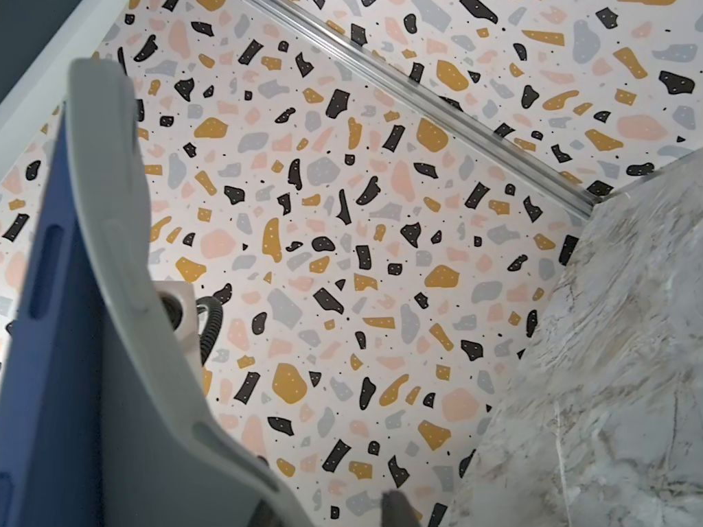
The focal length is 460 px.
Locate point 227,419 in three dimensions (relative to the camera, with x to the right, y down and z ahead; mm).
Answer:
(-212, 246, 779)

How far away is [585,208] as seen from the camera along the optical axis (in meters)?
0.85

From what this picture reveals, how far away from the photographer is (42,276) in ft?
0.27

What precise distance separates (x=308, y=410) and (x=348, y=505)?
15.5cm

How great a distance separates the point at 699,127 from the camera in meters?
0.62

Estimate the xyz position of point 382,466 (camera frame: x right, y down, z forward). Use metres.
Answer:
(0.050, 0.317, 0.784)

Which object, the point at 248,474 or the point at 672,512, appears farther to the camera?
the point at 672,512

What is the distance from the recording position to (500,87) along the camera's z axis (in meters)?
0.75

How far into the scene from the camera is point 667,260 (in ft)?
1.79

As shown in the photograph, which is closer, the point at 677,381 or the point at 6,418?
the point at 6,418

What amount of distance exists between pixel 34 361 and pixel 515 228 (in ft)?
2.85

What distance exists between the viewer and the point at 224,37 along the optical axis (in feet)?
2.87

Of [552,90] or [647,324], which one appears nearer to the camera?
[647,324]

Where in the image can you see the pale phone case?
(146, 415)

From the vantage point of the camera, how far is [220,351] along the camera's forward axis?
79.7 cm

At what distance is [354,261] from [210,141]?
0.34 metres

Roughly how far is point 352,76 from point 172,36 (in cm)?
35.5

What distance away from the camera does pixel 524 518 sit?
52.9cm
